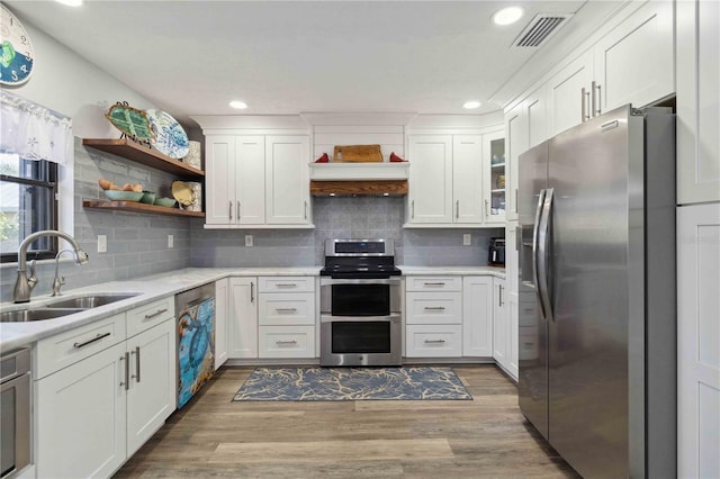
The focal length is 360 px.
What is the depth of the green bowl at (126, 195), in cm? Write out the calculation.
Endpoints: (104, 194), (142, 196)
Physical size: about 25.8 cm
Size in pixels = sqrt((142 - 104)^2 + (196 - 194)^2) = 38 px
Depth = focal length * physical size / size in pixels = 360 * 25.8 / 38 = 244.4 cm
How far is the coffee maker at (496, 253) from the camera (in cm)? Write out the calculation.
Endpoints: (497, 237), (496, 266)
Physical size: about 30.5 cm
Size in pixels = sqrt((497 - 496)^2 + (266 - 237)^2) = 29 px
Depth = focal length * physical size / size in pixels = 360 * 30.5 / 29 = 378.6 cm
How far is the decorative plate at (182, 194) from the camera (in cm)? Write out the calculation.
Endpoints: (183, 181), (183, 205)
Physical size: about 23.2 cm
Size in pixels = 205 - 181 = 24 px
Depth = focal length * physical size / size in pixels = 360 * 23.2 / 24 = 348.0 cm
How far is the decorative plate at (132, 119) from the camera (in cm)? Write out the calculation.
Endpoints: (105, 113), (153, 136)
Physical size: about 38.4 cm
Size in pixels = sqrt((153 - 105)^2 + (136 - 113)^2) = 53 px
Depth = focal length * physical size / size in pixels = 360 * 38.4 / 53 = 260.8 cm
